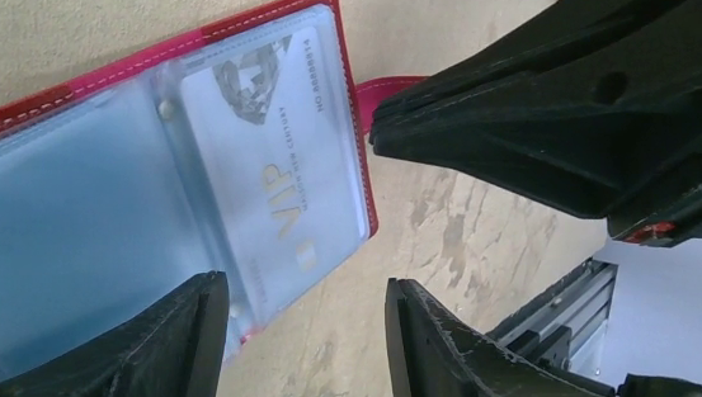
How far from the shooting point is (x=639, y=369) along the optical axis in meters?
0.700

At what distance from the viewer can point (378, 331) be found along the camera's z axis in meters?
0.273

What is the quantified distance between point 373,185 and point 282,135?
7.5cm

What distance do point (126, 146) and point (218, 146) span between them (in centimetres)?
3.0

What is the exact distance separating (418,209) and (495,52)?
12.9 cm

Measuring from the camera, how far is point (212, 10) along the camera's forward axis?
15.9 cm

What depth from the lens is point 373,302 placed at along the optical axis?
0.262 m

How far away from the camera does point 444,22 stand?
0.869 ft

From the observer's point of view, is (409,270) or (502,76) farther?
(409,270)

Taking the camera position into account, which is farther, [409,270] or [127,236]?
[409,270]

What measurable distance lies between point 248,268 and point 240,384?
5.1cm

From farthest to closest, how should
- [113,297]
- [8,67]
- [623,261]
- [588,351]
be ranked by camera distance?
[623,261] → [588,351] → [113,297] → [8,67]

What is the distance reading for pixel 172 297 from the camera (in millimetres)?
119

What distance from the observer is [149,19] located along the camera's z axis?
143 millimetres

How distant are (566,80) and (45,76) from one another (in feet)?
0.419

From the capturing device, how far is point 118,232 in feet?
0.449

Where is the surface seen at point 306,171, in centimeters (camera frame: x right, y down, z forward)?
(-1.6, -0.9, 18.9)

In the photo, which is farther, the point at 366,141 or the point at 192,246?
the point at 366,141

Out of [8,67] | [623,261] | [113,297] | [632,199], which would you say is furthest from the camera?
[623,261]

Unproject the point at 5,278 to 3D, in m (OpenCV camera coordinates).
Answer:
(-0.075, 0.017, 0.116)

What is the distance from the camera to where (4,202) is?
11.3cm

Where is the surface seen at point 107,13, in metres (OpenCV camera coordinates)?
(-0.061, -0.046, 0.134)

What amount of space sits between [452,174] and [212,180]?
0.172 metres
